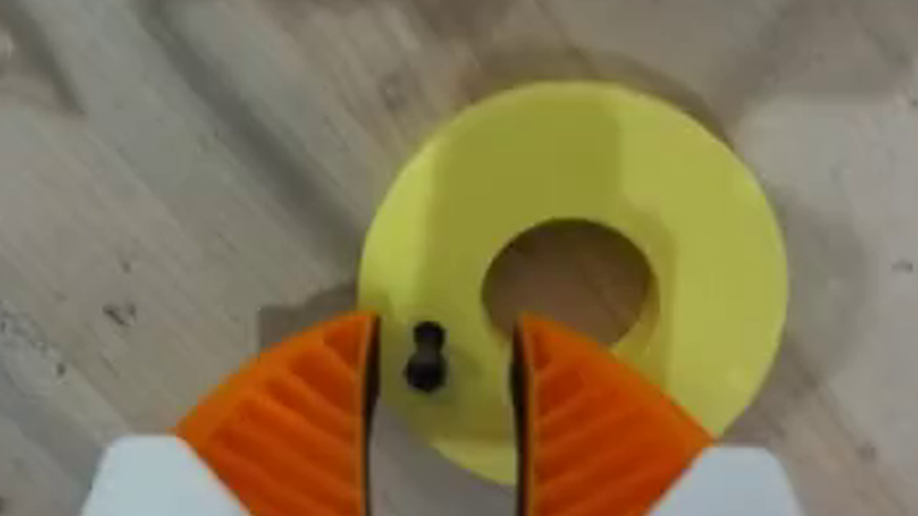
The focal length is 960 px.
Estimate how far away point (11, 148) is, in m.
0.217
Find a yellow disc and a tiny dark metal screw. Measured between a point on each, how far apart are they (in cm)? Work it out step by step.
Yellow disc: pixel (672, 201), depth ≈ 20.8 cm
Tiny dark metal screw: pixel (427, 354), depth ≈ 20.3 cm
Offset in the image plane ≈ 6.2 cm
Depth offset = 20.8 − 20.3 = 0.5 cm
Total distance = √(offset in the image plane² + depth offset²) = √(6.2² + 0.5²) = 6.2 cm
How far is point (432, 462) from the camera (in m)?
0.234
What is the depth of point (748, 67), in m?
0.205
